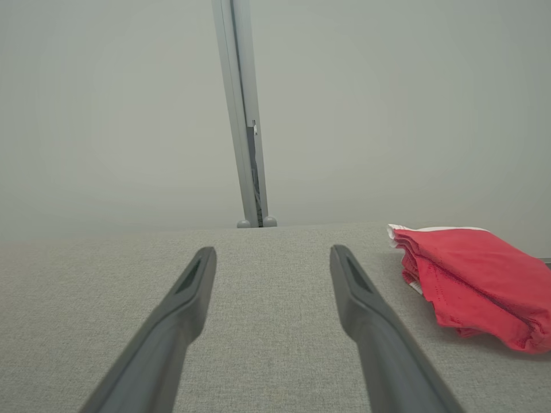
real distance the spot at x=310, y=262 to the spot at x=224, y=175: 445 millimeters
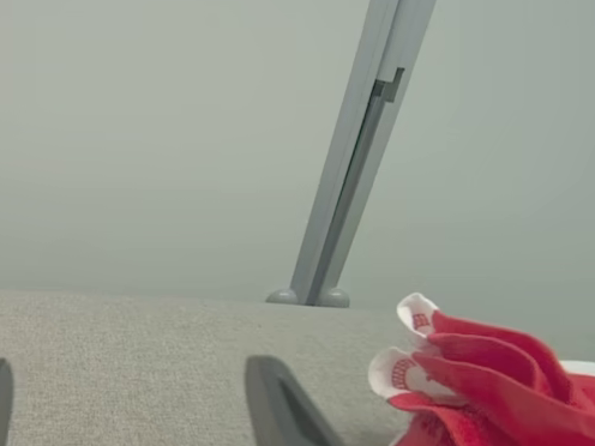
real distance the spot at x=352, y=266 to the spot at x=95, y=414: 558 millimeters
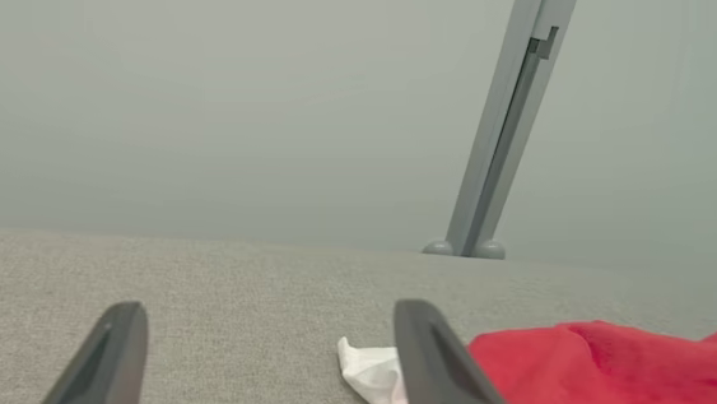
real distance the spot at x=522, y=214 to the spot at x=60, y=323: 631 millimeters
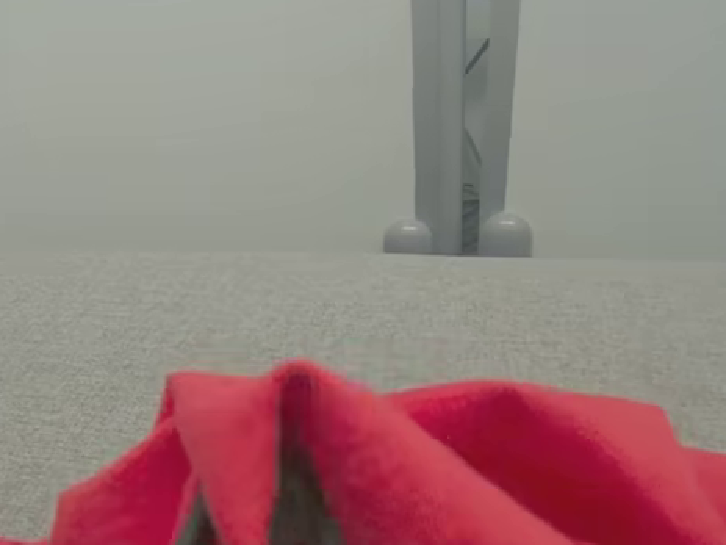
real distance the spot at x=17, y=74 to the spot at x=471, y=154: 365 millimeters
